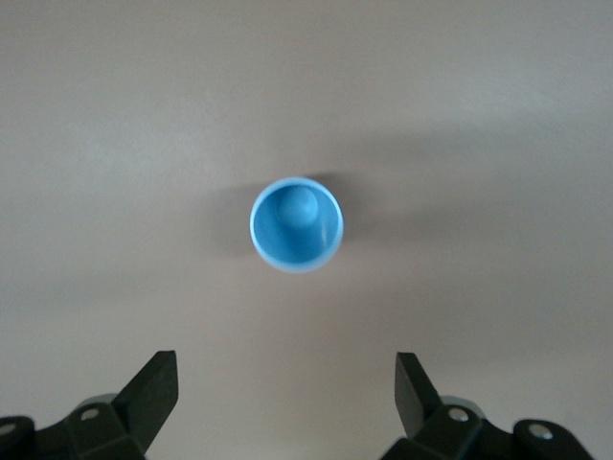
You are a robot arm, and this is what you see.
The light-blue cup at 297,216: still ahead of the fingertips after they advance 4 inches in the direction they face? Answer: yep
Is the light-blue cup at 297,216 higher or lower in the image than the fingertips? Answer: higher
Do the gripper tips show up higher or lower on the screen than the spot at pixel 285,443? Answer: higher
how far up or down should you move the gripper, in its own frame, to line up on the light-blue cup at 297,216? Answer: 2.4 inches up
